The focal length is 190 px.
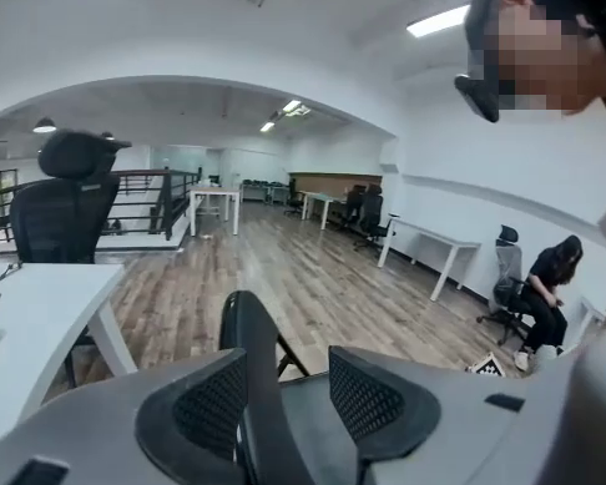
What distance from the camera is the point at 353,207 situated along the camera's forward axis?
4004 millimetres

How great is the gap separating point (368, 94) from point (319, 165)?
3114mm

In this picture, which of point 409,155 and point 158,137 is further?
point 158,137

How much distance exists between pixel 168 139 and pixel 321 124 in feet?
15.148

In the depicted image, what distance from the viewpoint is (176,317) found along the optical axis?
1.108 m

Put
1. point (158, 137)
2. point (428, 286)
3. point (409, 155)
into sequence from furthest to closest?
point (158, 137) > point (409, 155) > point (428, 286)

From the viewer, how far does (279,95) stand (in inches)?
87.53

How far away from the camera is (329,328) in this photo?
132.3 cm

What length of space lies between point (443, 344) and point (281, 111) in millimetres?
5630

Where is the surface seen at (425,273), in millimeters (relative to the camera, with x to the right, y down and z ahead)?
(1999, 477, 2744)

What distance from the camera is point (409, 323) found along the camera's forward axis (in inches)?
58.97

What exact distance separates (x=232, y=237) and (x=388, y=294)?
2.426 meters

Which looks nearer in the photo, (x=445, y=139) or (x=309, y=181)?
(x=445, y=139)

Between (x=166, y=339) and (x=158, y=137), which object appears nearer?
(x=166, y=339)

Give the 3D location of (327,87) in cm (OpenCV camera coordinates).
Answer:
(37.6, -221.7, 229.1)

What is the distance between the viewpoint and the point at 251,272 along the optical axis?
195.0 centimetres

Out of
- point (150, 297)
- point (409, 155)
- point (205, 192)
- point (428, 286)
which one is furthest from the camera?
point (409, 155)

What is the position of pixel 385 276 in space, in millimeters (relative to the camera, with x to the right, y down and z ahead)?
(1131, 445, 2421)

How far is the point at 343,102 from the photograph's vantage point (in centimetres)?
245.3

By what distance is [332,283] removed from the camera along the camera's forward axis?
6.612 feet

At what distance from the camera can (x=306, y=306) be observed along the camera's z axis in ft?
5.099

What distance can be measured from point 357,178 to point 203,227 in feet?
11.657

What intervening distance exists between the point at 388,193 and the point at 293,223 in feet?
7.322
